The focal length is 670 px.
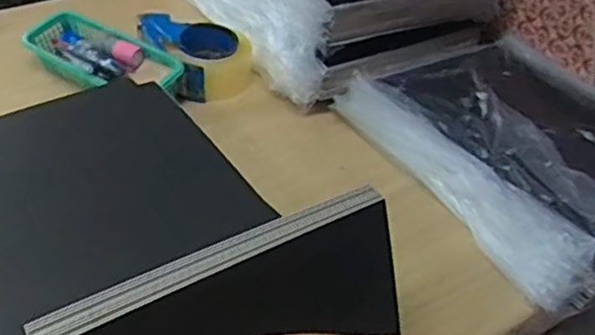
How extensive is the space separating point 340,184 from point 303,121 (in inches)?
5.75

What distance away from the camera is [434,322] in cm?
68.3

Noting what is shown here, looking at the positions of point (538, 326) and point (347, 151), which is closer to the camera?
point (538, 326)

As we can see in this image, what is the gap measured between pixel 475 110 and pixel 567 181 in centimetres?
13.4

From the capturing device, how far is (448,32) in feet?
3.148

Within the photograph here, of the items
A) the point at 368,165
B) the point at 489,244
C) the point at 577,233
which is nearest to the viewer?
the point at 577,233

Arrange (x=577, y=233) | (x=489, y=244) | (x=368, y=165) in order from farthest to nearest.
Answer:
(x=368, y=165) > (x=489, y=244) > (x=577, y=233)

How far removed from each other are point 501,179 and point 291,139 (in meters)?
0.260

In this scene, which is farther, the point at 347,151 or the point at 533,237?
the point at 347,151

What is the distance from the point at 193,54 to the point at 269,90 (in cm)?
11.3

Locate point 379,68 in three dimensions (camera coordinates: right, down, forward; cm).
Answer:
(11.2, -13.5, 91.6)

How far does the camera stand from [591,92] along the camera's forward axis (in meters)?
0.907

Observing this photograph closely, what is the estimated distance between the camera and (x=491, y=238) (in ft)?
2.315

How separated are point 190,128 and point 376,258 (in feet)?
0.966

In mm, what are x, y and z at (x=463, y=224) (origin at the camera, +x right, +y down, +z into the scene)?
(183, 62, 741)

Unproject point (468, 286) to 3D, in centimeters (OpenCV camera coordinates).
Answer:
(17.5, 12.2, 69.1)

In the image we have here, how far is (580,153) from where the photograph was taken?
0.776 m

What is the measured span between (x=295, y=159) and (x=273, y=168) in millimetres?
29

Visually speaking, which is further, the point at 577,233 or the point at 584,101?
the point at 584,101

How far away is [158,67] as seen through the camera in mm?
873

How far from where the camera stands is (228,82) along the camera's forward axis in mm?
922

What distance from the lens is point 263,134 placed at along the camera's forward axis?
84.7 cm

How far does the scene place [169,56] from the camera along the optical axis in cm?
86.6
